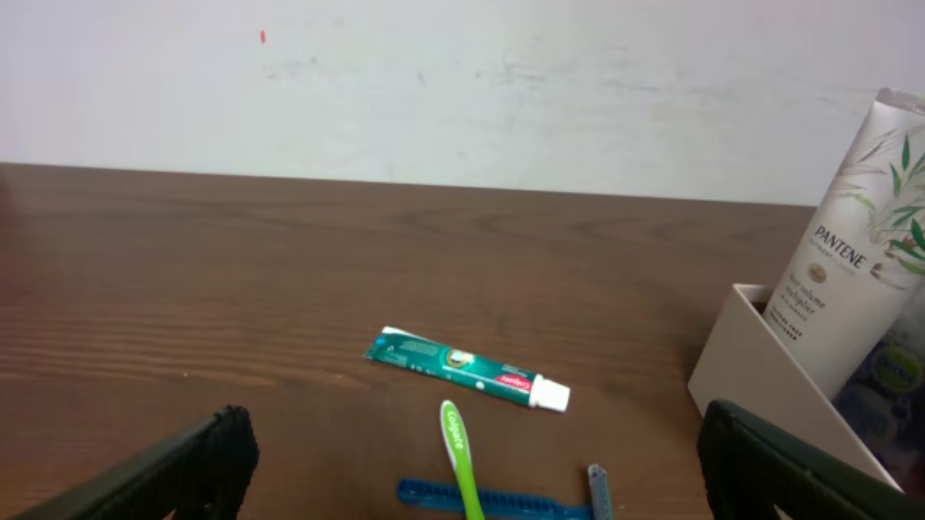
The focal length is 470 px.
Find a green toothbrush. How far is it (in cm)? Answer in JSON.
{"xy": [451, 419], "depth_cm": 28.0}
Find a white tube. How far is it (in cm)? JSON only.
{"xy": [853, 279], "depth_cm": 22.2}
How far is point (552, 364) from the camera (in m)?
0.350
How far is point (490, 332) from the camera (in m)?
0.375
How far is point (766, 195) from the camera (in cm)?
63.9
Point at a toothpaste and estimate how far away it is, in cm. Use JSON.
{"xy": [402, 348], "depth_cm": 33.6}
